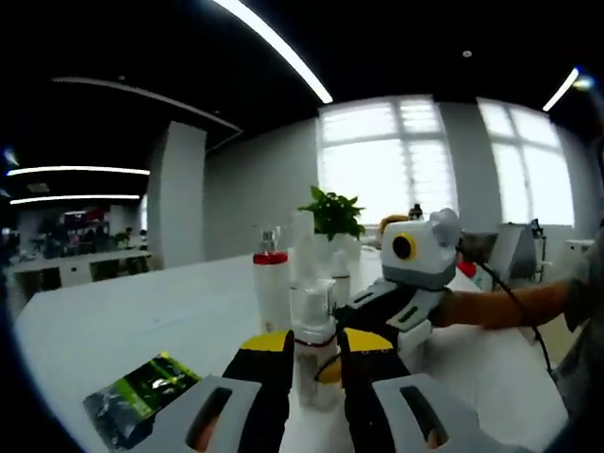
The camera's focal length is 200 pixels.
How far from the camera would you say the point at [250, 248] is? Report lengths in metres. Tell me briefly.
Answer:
I'd say 3.07m.
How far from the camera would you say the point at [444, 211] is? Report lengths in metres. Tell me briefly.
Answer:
I'd say 0.17m.
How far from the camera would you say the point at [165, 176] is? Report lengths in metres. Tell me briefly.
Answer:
I'd say 2.01m.
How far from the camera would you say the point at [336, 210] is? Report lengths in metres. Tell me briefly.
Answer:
I'd say 0.97m.
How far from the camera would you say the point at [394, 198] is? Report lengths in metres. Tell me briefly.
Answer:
I'd say 2.18m.
